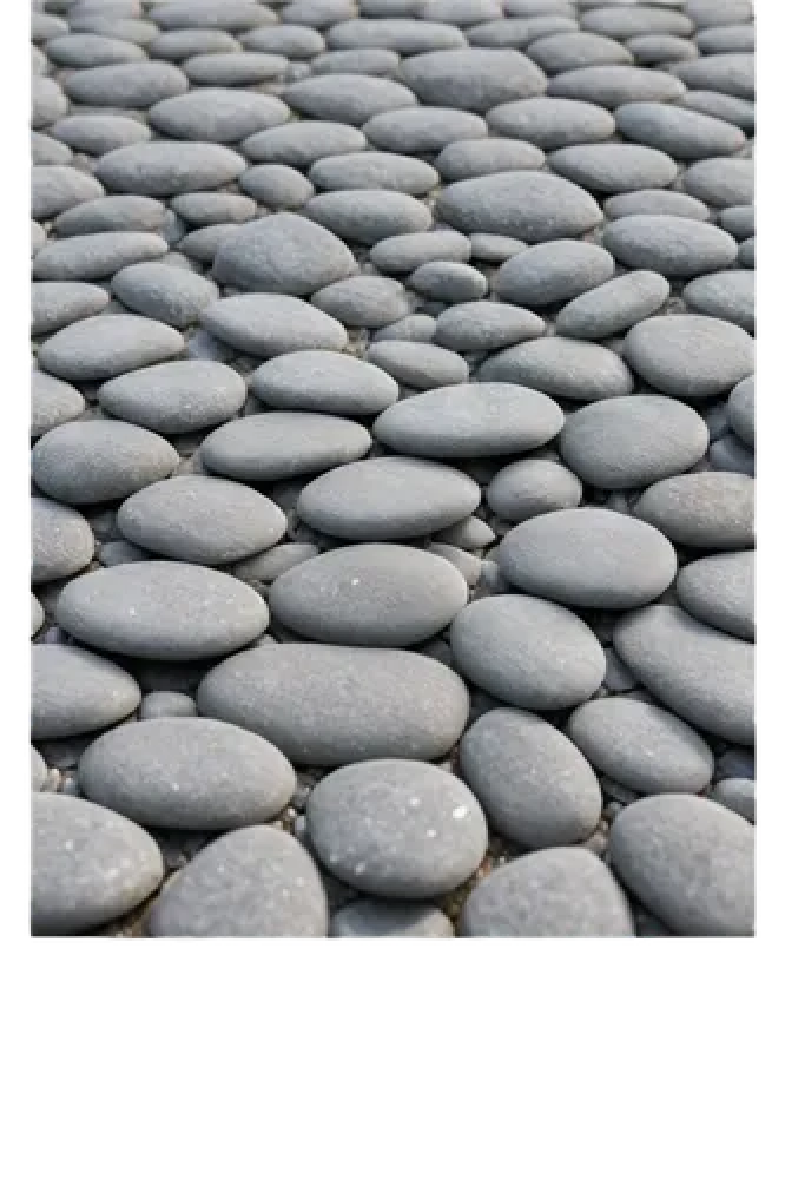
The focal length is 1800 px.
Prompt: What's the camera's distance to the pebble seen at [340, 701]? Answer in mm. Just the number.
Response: 653

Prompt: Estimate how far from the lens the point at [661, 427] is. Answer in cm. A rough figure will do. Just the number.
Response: 76

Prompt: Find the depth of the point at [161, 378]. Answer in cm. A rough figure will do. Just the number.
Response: 78

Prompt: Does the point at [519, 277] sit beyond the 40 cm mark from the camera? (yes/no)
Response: Yes.

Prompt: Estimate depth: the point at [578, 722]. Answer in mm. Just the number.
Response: 656

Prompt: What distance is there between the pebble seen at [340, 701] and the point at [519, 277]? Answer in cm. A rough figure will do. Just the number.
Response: 27

